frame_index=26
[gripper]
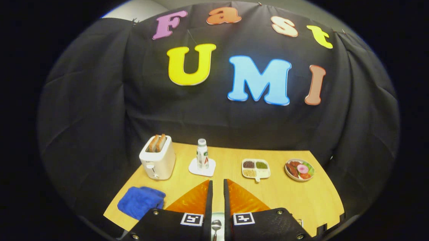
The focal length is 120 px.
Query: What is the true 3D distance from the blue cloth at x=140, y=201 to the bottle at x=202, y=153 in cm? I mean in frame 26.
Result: Straight line: 35.1 cm.
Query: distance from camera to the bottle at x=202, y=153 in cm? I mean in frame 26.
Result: That's 49.8 cm.
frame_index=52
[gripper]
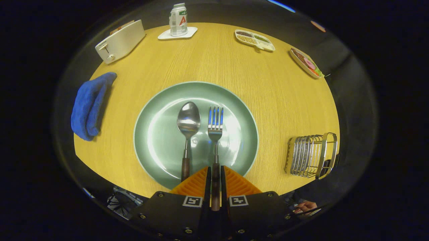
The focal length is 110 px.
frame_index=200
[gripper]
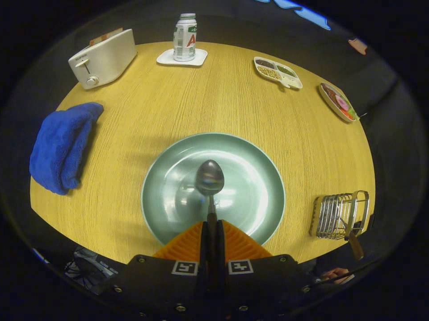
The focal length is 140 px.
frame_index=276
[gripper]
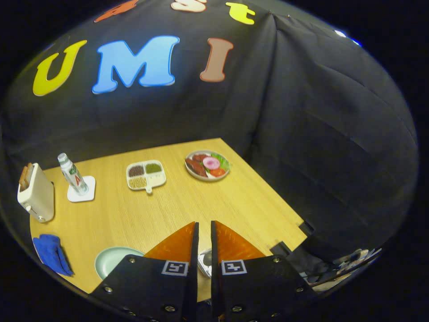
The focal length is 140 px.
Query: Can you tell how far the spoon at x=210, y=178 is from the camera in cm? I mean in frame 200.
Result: The spoon at x=210, y=178 sits about 18.7 cm away.
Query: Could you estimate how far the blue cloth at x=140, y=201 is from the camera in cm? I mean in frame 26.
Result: It's roughly 27.1 cm from the lens.
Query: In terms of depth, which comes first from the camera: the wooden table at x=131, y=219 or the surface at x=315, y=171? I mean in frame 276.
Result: The closer one is the wooden table at x=131, y=219.
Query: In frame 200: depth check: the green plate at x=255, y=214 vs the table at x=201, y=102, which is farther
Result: The more distant is the table.
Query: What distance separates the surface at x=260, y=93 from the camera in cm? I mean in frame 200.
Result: It's about 30.4 cm away.
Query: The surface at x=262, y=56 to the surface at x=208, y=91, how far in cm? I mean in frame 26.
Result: Just about 36.5 cm.
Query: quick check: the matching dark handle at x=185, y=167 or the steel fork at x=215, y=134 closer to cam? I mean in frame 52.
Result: The closer one is the matching dark handle.
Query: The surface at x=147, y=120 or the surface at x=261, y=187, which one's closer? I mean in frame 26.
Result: Closer: the surface at x=261, y=187
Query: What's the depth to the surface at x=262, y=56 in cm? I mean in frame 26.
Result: That's 51.9 cm.
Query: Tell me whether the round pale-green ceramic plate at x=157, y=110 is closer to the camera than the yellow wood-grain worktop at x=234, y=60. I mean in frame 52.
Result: yes
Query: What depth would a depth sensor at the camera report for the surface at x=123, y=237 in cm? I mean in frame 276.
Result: It's 30.5 cm away.
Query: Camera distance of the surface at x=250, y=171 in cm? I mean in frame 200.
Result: The camera is 21.3 cm from the surface at x=250, y=171.
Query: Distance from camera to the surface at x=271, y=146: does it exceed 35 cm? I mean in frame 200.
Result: no
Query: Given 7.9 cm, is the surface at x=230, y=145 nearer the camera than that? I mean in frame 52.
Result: no
